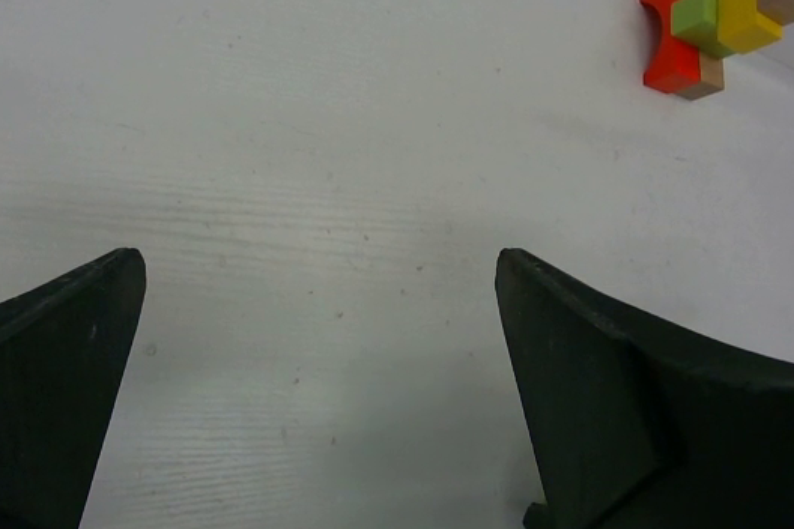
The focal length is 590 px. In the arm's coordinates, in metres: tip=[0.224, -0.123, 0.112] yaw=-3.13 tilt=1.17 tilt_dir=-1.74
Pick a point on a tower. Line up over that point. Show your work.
Tower: pixel (721, 23)
Going straight down, the gripper lands at: (218, 323)
Offset right in the image ≈ 0.302 m
Offset up in the image ≈ 0.196 m
Image right, in the arm's axes = (cos(yaw), sin(yaw)) = (cos(-3.13), sin(-3.13)) = (-1.000, -0.012)
Image up, in the arm's axes = (-sin(yaw), cos(yaw)) = (0.012, -1.000)
Move = offset right × image right + offset up × image up = 0.302 × (-1.000, -0.012) + 0.196 × (0.012, -1.000) = (-0.300, -0.200) m
Goal = tip + move = (0.224, -0.123) + (-0.300, -0.200) = (-0.076, -0.323) m
Length of the move = √((-0.300)² + (-0.200)²) = 0.361 m
Lined up already (within 0.02 m)? 0.361 ≥ 0.02, so no
